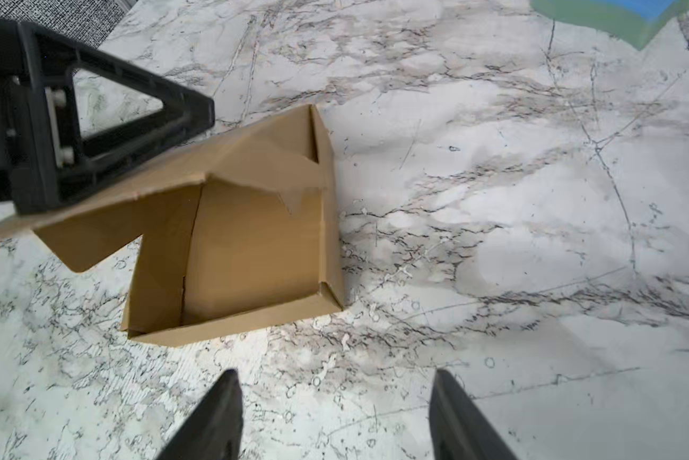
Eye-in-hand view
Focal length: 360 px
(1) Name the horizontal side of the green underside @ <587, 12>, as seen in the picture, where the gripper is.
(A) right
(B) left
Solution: B
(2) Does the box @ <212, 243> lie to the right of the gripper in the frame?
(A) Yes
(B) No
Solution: B
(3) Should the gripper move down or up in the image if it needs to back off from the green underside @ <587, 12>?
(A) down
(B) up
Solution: A
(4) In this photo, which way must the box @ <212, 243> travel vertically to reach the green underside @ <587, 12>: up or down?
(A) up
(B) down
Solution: A
